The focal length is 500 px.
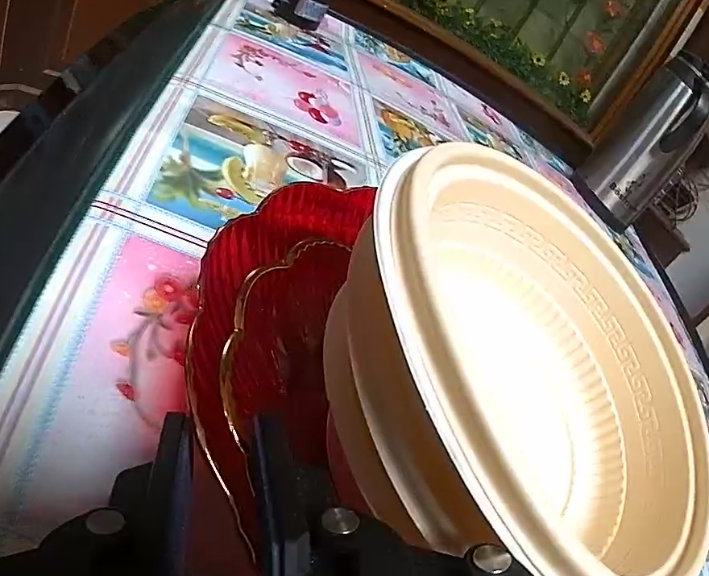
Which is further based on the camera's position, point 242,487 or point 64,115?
point 64,115

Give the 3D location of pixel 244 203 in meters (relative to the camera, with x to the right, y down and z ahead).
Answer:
(-0.054, -0.043, 0.243)

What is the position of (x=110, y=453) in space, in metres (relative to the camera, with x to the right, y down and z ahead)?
(-0.070, 0.050, 0.128)

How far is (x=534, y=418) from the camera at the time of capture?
0.568ft

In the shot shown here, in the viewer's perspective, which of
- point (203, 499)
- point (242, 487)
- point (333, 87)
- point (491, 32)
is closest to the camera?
point (242, 487)

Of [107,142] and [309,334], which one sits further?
[107,142]

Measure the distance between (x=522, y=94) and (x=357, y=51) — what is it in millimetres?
1033

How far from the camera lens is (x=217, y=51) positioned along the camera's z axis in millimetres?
364

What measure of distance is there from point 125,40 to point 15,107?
4.343 ft

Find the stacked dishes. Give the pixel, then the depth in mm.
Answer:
[527, 382], 177 mm

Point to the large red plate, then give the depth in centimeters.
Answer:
(245, 269), 15.1 centimeters

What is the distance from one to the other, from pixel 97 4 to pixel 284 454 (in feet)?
4.757

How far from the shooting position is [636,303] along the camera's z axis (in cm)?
17.5

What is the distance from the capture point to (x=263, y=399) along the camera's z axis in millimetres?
126

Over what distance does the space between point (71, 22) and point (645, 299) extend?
1497 mm

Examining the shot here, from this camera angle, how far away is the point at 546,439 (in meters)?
0.170

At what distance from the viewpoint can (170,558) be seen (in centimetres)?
7.0

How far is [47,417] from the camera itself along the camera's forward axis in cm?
12.3

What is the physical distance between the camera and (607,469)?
0.163 m
